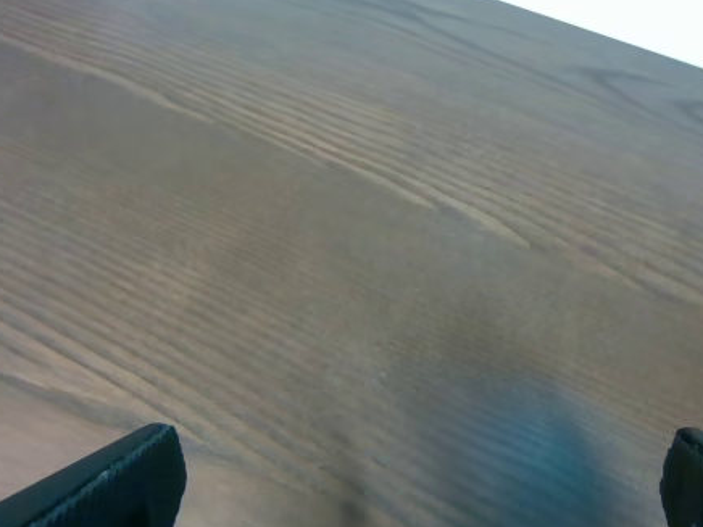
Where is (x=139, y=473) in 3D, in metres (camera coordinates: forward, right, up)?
(0.087, -0.033, -0.033)

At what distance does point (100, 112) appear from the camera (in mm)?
362

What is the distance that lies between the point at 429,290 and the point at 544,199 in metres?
0.12

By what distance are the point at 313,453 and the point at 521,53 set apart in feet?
1.35

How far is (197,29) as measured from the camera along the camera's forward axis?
0.45 meters

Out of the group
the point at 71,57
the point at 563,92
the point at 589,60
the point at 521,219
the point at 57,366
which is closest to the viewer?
the point at 57,366

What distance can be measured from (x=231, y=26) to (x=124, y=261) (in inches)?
10.28

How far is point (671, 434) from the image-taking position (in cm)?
23.1

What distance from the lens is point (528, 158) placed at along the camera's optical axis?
0.36 meters

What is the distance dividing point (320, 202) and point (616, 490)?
0.715ft

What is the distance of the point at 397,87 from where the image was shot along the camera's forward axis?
1.356 feet

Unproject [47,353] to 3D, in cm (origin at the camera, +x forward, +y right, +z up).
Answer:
(24.6, -13.2, -4.0)

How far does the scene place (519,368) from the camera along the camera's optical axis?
251mm

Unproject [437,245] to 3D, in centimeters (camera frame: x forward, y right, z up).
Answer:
(30.2, 5.1, 1.0)

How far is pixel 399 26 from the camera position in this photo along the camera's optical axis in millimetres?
484

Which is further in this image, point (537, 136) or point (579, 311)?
point (537, 136)

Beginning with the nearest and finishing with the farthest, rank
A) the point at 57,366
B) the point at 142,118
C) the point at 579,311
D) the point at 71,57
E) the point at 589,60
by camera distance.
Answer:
the point at 57,366 < the point at 579,311 < the point at 142,118 < the point at 71,57 < the point at 589,60

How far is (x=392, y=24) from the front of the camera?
0.48 metres

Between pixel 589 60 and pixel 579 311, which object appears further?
pixel 589 60

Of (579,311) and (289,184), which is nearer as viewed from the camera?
(579,311)

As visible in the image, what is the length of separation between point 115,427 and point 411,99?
0.986 feet

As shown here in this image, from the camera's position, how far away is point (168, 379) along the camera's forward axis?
9.45 inches

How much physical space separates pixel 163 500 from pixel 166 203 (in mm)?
240
